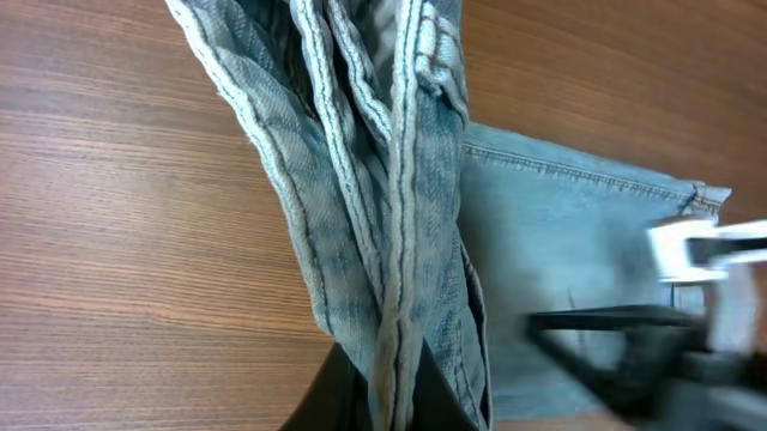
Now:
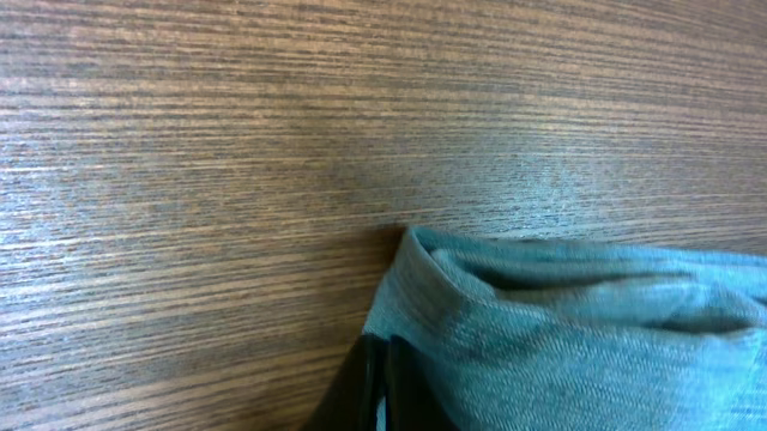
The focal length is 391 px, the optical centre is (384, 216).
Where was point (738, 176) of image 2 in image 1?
[654, 162]
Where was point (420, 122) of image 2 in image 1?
[527, 110]
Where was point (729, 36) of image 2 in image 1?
[655, 103]
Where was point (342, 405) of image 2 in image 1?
on the gripper
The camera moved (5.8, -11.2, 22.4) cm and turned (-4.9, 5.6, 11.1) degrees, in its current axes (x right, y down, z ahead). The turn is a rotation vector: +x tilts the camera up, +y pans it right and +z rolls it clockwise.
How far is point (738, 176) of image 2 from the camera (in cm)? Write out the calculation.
Same point in image 1: (654, 162)
Lens distortion: small
Corrected for the turn = (654, 162) rotated by (4.9, -5.6, -11.1) degrees = (588, 86)
Disparity in x = 588 - 738 = -150 px
Pixels from centre = 588 - 384 = 204 px
Depth = (focal length · move right - pixels from centre · move ahead) / disparity = (391 · 5.8 - 204 · 22.4) / (-150) = (2267.8 - 4569.6) / (-150) = -2301.8 / (-150) = 15.3 cm
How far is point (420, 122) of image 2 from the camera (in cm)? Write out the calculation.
Same point in image 1: (527, 110)
Lens distortion: small
Corrected for the turn = (527, 110) rotated by (4.9, -5.6, -11.1) degrees = (463, 55)
Disparity in y = 55 - 122 = -67 px
Pixels from centre = 55 - 216 = -161 px
Depth = (focal length · move down - pixels from centre · move ahead) / disparity = (391 · (-11.2) - (-161) · 22.4) / (-67) = (-4379.2 - (-3606.4)) / (-67) = -772.8 / (-67) = 11.5 cm
